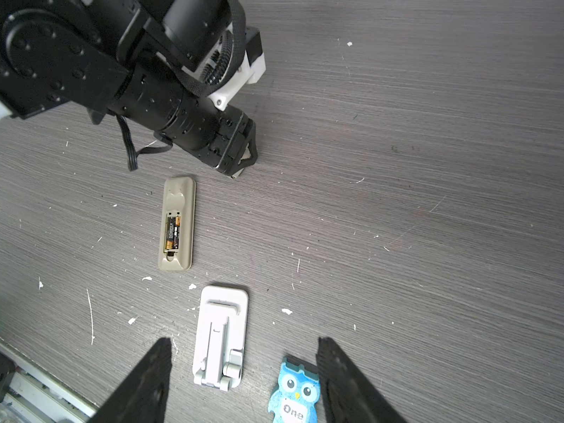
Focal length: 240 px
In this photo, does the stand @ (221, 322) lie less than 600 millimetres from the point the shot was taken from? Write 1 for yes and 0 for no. 1
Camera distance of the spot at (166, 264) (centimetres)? ~31.7 centimetres
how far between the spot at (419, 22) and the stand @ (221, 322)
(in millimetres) ~494 millimetres
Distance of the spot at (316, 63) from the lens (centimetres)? ~39.2 centimetres
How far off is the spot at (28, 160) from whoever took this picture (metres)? ~0.404 metres
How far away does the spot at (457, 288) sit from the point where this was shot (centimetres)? ~30.6 centimetres
